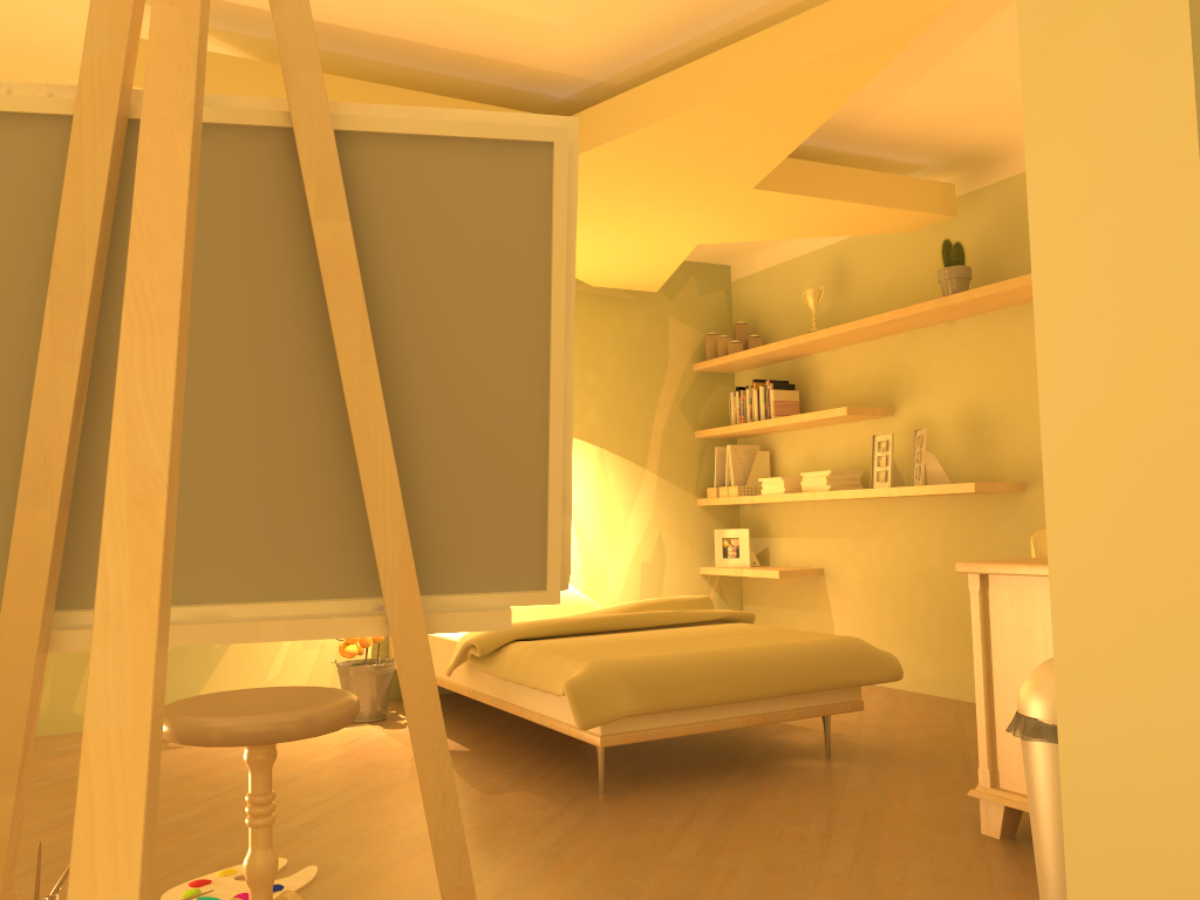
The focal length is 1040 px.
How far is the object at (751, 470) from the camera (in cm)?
591.7
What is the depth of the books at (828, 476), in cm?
531.4
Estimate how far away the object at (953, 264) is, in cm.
455.4
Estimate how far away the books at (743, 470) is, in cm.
593.7
